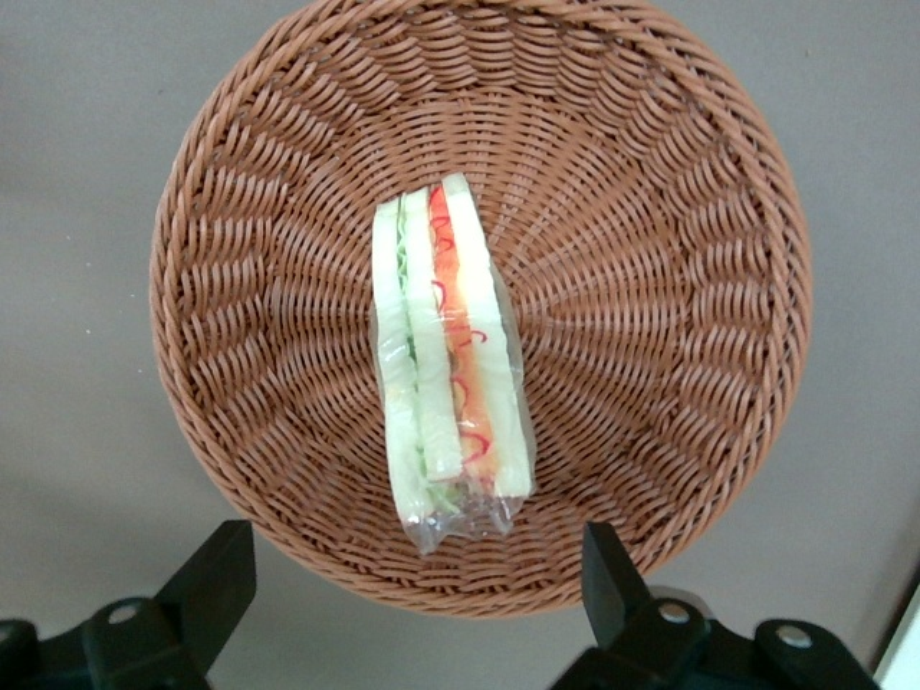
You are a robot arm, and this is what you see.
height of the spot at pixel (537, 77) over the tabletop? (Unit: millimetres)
About 23 millimetres
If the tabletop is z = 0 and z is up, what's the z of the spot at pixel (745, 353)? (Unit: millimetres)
About 47 millimetres
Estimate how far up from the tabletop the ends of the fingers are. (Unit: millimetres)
About 151 millimetres
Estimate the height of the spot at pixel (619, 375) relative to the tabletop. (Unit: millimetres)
About 15 millimetres
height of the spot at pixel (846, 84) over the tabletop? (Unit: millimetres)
About 0 millimetres
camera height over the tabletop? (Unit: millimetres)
About 298 millimetres
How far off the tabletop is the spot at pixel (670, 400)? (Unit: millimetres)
About 18 millimetres
